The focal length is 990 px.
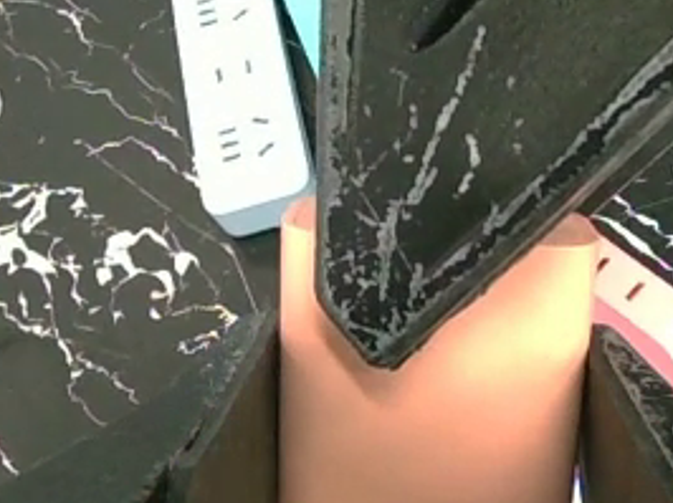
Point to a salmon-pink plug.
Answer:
(436, 395)

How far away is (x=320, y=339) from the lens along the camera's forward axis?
0.419ft

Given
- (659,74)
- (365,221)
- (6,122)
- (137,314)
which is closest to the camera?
(659,74)

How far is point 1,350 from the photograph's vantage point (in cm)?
42.2

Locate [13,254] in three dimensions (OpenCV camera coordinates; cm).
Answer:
(-13.7, 0.1, 44.0)

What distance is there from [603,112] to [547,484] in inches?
2.23

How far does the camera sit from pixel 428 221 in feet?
0.36

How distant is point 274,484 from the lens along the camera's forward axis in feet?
0.44

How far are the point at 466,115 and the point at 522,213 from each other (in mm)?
12

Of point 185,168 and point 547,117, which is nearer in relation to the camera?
point 547,117

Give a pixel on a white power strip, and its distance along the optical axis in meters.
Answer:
(231,54), 0.424 meters

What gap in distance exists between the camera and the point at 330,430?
130 mm

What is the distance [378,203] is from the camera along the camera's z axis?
111mm

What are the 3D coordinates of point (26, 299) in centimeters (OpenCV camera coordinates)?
(-12.8, 2.0, 43.0)

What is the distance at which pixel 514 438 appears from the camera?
0.419 feet

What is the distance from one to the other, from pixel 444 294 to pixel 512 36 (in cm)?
2.9

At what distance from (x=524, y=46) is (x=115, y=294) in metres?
0.34

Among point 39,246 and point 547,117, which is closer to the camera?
point 547,117

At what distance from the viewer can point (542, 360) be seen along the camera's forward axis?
4.92 inches
